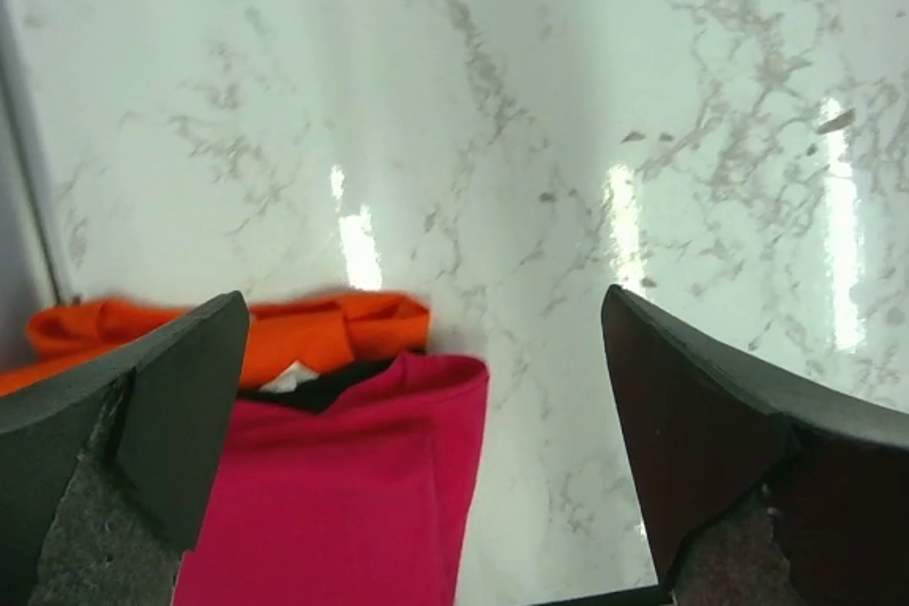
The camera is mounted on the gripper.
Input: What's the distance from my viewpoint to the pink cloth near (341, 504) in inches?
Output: 12.7 in
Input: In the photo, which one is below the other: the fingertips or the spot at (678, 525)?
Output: the spot at (678, 525)
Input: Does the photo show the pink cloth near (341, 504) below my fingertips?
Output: yes
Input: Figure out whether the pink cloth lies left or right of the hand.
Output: left
